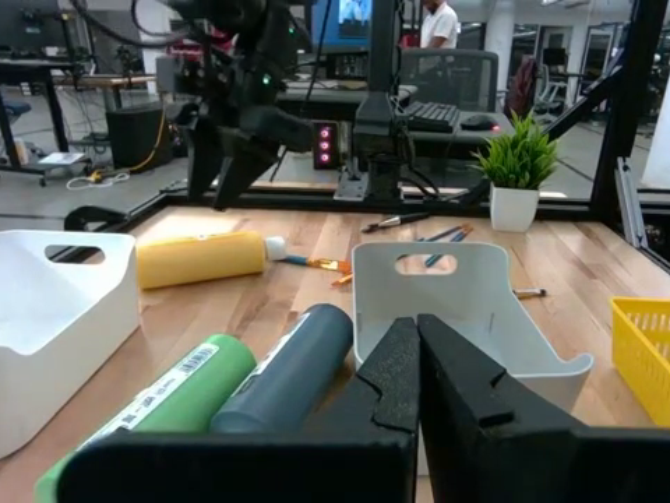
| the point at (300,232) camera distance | 65.6 cm |
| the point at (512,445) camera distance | 4.7 cm |
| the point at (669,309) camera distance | 35.2 cm |
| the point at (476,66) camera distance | 165.2 cm |
